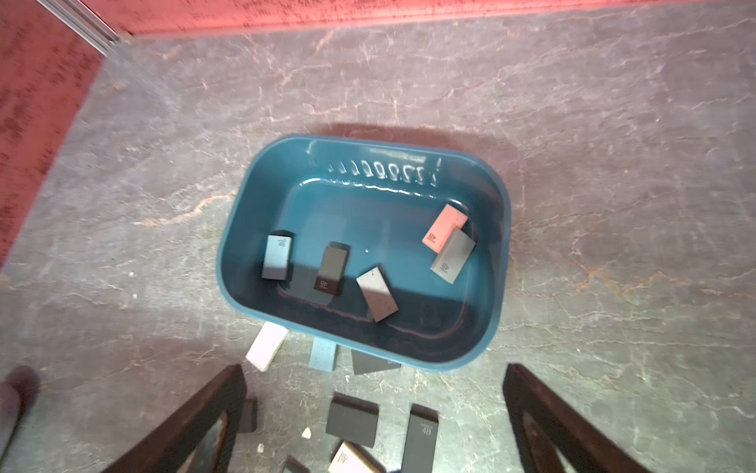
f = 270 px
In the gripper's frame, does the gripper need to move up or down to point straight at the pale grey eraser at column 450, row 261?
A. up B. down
B. down
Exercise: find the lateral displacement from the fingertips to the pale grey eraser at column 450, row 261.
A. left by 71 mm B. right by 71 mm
B. right by 71 mm
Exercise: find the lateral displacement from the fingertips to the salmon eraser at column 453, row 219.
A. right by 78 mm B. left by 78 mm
A. right by 78 mm
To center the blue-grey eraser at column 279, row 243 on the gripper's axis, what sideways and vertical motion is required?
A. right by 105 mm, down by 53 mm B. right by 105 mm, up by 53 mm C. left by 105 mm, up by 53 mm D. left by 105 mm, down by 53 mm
D. left by 105 mm, down by 53 mm
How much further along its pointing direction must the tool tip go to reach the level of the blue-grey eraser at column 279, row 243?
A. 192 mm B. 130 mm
A. 192 mm
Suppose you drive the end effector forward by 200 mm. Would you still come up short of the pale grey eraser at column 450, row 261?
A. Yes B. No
B. No
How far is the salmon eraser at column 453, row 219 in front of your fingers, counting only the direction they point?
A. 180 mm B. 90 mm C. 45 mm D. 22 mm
A. 180 mm
